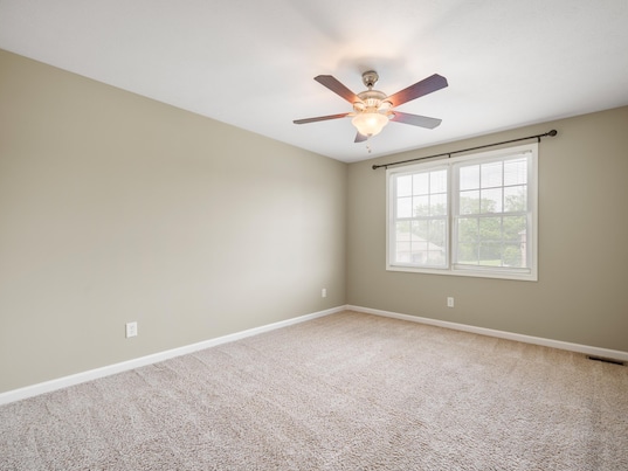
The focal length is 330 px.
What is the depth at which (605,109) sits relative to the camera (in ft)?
10.4

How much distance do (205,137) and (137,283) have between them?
163 centimetres

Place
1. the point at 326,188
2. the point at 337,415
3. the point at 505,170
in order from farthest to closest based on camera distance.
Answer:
1. the point at 326,188
2. the point at 505,170
3. the point at 337,415

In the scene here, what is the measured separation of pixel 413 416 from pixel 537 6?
2593mm

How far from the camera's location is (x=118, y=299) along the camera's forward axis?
9.74 feet

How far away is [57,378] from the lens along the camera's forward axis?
264cm

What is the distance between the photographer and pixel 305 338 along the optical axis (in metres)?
3.87

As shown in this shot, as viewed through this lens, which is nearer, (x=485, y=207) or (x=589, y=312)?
(x=589, y=312)

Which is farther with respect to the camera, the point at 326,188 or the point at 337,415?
the point at 326,188

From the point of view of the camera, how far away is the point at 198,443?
6.27ft

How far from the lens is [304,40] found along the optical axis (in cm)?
221

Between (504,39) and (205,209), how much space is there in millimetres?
2999

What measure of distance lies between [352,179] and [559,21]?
3565 mm

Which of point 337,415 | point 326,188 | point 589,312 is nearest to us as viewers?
point 337,415

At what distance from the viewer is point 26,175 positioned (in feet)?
8.29

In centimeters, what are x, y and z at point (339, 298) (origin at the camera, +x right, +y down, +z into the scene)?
(43, 103, 530)

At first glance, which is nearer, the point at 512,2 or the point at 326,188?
the point at 512,2

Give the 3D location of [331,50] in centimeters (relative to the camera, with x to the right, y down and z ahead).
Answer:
(13, -128, 231)

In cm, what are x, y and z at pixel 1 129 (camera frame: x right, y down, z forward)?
(-219, -74, 244)

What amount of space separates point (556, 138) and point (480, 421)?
3071 millimetres

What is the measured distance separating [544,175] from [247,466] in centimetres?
389

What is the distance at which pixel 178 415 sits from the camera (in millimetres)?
2227

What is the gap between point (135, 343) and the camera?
3.07 meters
